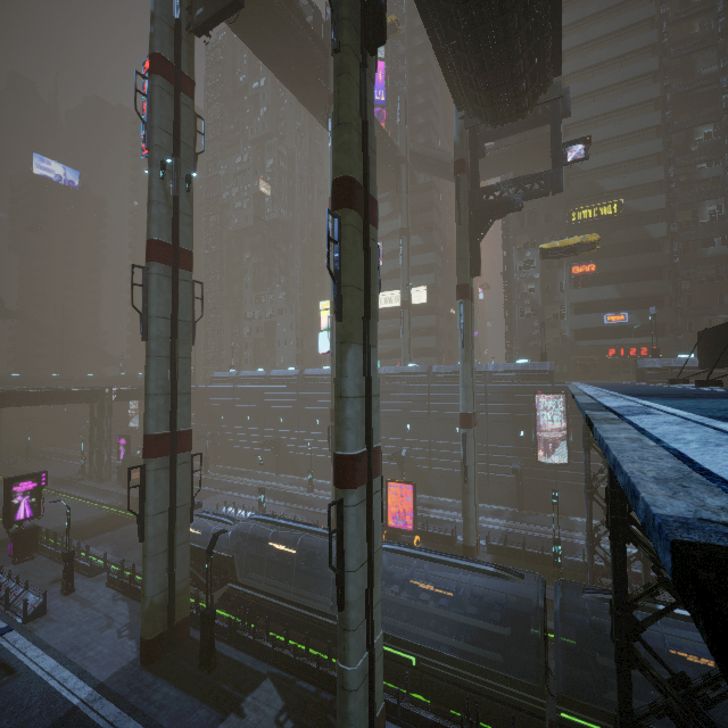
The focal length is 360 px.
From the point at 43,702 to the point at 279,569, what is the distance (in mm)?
10367

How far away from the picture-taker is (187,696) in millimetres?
14555

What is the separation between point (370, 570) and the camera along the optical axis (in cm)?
1209

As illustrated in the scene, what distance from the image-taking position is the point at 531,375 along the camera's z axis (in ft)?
116

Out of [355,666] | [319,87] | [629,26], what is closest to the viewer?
[355,666]

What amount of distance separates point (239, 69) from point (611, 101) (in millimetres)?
69016

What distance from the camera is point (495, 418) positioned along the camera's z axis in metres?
36.2

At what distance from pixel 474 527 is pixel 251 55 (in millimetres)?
93796

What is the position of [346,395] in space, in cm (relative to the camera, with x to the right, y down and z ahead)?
(-56, 100, 1160)

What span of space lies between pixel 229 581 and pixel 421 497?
77.0 ft

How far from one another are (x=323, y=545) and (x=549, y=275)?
42177mm

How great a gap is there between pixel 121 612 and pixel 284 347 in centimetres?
5078

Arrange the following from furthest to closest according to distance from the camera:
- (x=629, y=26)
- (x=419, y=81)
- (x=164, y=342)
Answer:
(x=419, y=81)
(x=629, y=26)
(x=164, y=342)

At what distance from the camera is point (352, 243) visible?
11.8m

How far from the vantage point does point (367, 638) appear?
12109mm

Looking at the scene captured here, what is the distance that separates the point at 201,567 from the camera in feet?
67.7

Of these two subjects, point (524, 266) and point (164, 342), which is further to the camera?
point (524, 266)

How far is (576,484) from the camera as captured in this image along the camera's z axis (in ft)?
107

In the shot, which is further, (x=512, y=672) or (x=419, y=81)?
(x=419, y=81)

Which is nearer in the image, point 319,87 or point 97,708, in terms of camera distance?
point 97,708

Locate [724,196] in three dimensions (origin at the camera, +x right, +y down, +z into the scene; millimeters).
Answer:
(36379, -16954, 36781)

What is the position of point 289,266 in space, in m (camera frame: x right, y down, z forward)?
(-13.92, -18.17, 68.00)

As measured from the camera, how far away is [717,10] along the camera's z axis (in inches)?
1468
